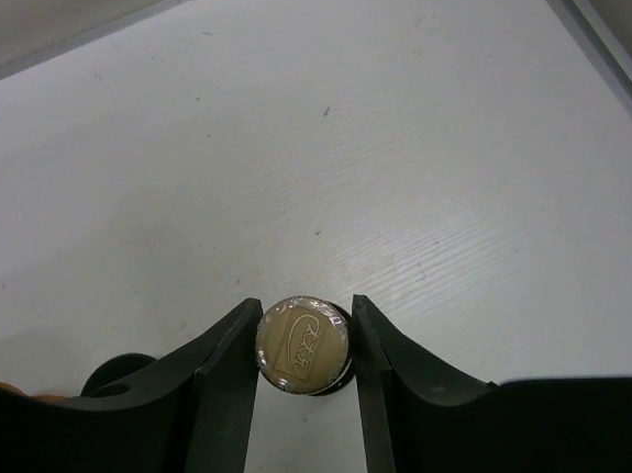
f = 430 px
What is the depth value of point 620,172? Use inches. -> 11
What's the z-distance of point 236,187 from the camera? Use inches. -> 12
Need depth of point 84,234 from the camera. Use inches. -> 12
